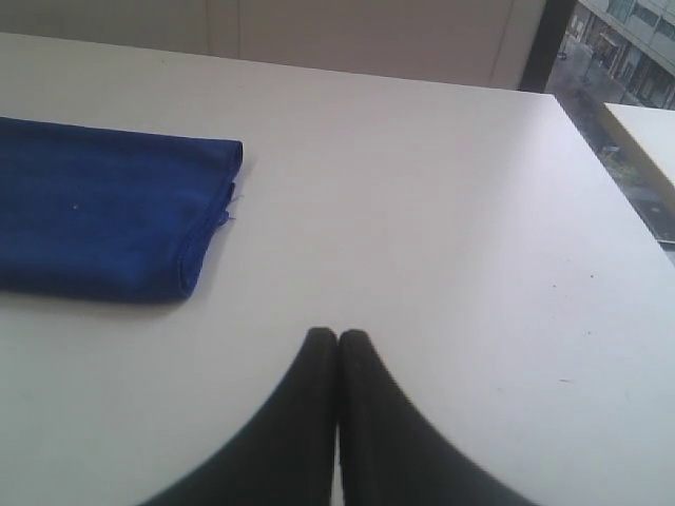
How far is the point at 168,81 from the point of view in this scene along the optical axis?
61.4 centimetres

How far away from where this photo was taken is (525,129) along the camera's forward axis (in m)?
0.608

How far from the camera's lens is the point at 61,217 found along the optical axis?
1.258 feet

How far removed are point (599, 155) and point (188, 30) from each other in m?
0.812

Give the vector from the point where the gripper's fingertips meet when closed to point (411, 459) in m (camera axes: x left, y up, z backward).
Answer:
(-0.010, 0.002, 0.051)

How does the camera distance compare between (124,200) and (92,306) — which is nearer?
(92,306)

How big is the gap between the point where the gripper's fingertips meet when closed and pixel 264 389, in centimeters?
18.4

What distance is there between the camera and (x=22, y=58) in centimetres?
62.6

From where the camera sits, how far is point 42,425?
10.29 inches

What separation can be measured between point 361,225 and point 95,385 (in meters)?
0.224

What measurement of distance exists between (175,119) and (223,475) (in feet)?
1.708

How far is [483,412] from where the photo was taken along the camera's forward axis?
29.3 cm

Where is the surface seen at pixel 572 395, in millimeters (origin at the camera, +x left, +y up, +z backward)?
(-139, -97, -309)

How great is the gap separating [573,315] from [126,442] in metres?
0.291

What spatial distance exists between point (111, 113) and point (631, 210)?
0.515 m

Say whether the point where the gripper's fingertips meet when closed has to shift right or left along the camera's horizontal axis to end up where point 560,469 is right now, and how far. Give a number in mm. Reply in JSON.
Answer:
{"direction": "right", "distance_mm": 116}

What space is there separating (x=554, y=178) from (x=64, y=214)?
1.440ft

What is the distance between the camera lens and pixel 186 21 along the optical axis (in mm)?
1033

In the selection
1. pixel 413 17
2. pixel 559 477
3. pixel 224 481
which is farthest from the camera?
pixel 413 17

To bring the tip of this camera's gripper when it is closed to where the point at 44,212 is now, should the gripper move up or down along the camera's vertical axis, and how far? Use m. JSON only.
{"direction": "up", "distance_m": 0.045}

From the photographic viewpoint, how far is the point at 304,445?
7.2 cm

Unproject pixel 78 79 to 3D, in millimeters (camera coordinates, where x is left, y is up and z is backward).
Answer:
(292, 171, -594)

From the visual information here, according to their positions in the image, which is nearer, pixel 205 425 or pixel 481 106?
pixel 205 425

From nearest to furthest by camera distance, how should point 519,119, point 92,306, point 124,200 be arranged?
point 92,306, point 124,200, point 519,119

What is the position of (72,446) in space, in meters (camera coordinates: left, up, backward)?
(0.128, -0.105, -0.255)

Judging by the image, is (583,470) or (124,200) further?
(124,200)

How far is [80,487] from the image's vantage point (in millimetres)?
239
